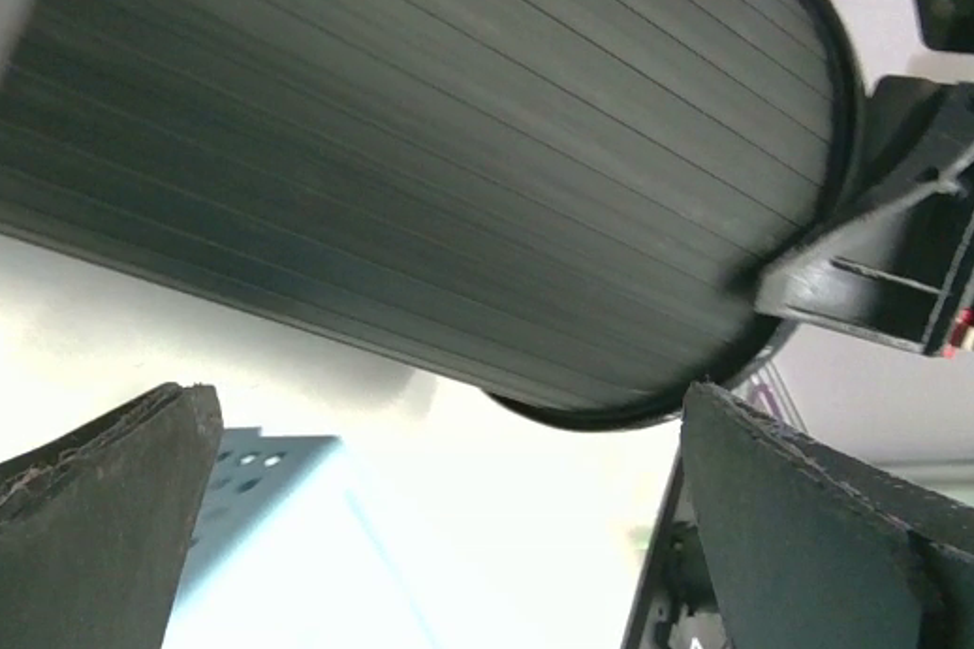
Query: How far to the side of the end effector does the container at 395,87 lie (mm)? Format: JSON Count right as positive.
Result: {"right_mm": -13}
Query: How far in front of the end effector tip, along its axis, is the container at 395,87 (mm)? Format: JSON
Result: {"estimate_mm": 88}
